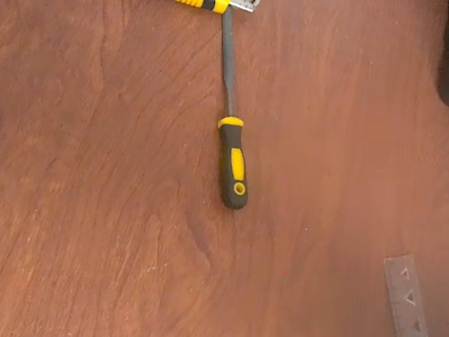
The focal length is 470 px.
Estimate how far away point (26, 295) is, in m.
0.264
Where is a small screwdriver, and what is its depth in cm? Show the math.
Pixel: (230, 127)
Endpoints: (223, 12), (235, 209)
Span in pixels = sqrt((235 - 223)^2 + (209 - 12)^2) = 197 px
Physical span ≈ 14.7 cm
Depth = focal length * physical span / span in pixels = 470 * 14.7 / 197 = 35.1 cm
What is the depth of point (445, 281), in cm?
40.6
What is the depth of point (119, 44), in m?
0.319
